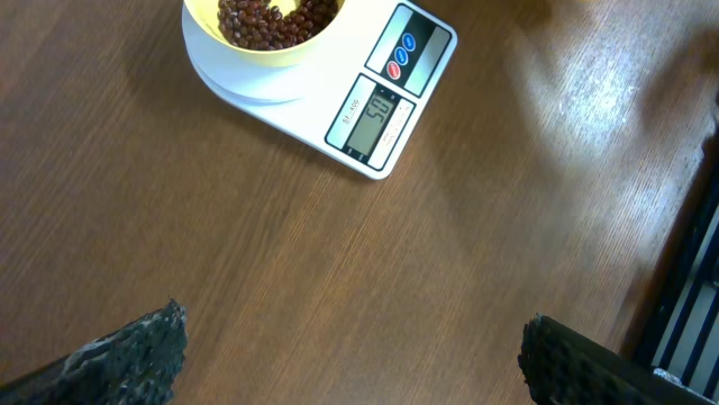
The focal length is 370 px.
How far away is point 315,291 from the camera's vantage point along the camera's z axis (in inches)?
12.24

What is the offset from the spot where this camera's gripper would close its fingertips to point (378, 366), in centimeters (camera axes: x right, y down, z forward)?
(1.6, 10.3, 21.0)

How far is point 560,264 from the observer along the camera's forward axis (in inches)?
12.48

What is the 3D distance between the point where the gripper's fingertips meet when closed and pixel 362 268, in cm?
22.0

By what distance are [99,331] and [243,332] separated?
0.121 m

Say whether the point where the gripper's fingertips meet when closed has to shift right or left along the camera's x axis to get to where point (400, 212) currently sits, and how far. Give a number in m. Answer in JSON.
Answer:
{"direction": "right", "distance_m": 0.036}

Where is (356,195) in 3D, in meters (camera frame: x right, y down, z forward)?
(-0.003, -0.007, 0.320)

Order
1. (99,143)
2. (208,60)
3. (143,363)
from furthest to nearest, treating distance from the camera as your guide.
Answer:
(99,143)
(208,60)
(143,363)

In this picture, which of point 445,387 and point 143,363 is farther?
point 445,387

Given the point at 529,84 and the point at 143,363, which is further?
the point at 529,84

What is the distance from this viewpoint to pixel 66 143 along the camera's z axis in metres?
0.322

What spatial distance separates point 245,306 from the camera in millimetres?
309

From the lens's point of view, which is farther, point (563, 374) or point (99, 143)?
point (99, 143)

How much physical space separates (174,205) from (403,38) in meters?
0.246

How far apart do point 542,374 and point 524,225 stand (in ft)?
0.820

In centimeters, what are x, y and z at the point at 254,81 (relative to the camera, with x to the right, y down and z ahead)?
(-8.5, -9.8, 29.2)

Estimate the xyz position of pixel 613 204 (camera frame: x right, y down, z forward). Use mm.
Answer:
(227, 1, 323)

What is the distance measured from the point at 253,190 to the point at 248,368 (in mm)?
150

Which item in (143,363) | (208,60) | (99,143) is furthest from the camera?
(99,143)

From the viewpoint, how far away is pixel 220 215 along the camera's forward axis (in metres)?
0.317

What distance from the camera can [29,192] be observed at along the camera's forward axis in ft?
1.038

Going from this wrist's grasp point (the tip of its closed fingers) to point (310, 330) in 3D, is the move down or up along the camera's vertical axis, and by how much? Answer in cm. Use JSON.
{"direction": "down", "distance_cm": 7.3}

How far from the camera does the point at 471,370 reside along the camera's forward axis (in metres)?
0.306

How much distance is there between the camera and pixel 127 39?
0.333 meters

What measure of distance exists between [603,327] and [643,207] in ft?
0.370

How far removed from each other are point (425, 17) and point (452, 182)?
147 mm

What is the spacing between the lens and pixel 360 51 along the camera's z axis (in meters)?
0.310
